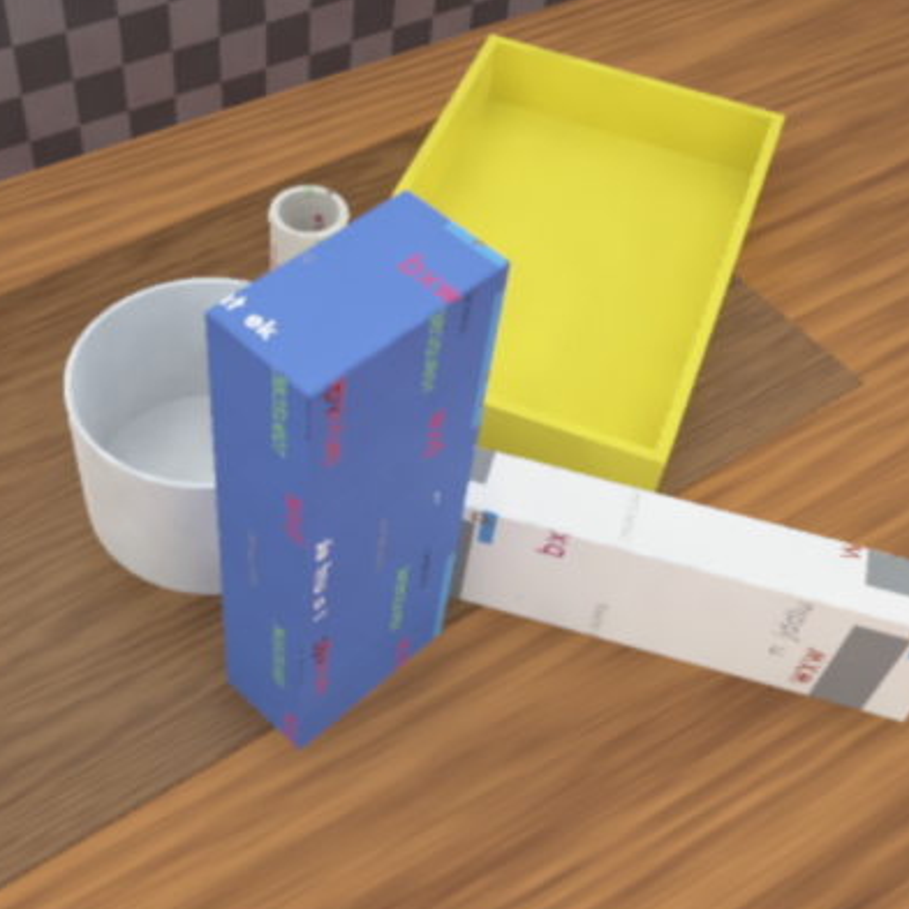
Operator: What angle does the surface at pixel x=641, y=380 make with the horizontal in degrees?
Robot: Approx. 0°.
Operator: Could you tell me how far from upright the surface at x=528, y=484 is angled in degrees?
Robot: Approx. 90°.
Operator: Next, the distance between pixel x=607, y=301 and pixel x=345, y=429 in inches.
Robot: Approx. 13 inches.
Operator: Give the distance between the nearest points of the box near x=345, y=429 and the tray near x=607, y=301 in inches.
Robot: Approx. 3 inches.
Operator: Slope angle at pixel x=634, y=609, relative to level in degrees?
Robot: Approx. 90°.
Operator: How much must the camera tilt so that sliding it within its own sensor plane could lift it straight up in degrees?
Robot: Approx. 50°.
